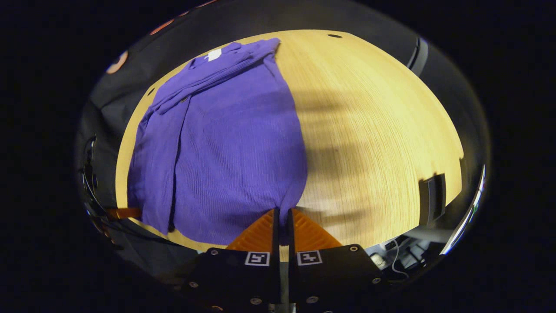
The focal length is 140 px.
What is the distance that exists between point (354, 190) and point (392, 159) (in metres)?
0.073

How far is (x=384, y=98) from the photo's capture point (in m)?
0.157

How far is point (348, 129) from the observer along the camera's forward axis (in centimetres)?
15.3

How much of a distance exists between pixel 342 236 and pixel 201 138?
227 millimetres

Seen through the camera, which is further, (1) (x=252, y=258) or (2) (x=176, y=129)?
(2) (x=176, y=129)

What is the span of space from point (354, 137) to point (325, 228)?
4.85 inches

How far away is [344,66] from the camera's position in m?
0.190

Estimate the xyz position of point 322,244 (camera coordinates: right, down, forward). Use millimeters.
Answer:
(31, 68, 79)

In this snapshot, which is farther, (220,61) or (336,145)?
(220,61)

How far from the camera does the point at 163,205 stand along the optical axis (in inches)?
5.87

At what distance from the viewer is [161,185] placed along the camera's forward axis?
16.2 cm

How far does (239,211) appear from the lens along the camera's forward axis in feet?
0.452

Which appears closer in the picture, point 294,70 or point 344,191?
point 344,191

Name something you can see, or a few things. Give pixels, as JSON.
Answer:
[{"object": "dark block", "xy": [432, 198]}]

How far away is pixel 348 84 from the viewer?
175 mm

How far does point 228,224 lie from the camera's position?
135mm

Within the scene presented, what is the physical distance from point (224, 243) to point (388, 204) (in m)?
0.204

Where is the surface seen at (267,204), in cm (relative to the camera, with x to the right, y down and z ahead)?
(-1.2, 5.2, 13.7)
